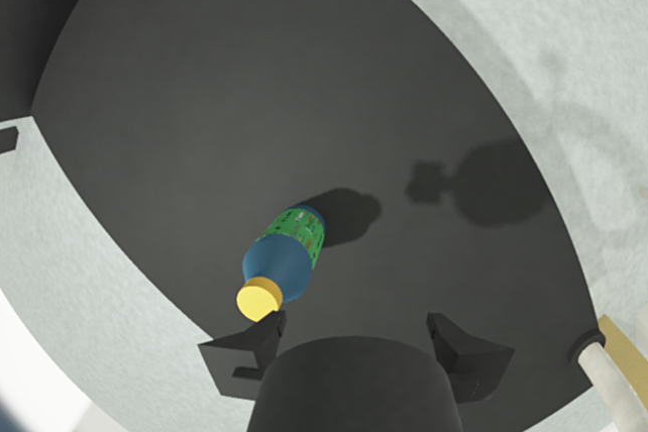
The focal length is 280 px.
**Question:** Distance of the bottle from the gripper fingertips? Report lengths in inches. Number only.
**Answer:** 3

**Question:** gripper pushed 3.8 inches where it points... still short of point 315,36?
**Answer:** yes

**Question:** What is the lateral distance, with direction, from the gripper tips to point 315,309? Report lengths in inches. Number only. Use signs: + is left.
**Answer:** +2

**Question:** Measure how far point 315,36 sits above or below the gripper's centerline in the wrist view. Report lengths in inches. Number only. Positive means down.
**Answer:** -8

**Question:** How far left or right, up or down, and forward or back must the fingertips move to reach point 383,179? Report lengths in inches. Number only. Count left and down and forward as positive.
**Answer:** (-1, -2, +7)

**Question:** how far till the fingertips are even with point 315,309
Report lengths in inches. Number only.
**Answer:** 7

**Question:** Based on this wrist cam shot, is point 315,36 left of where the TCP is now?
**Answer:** yes

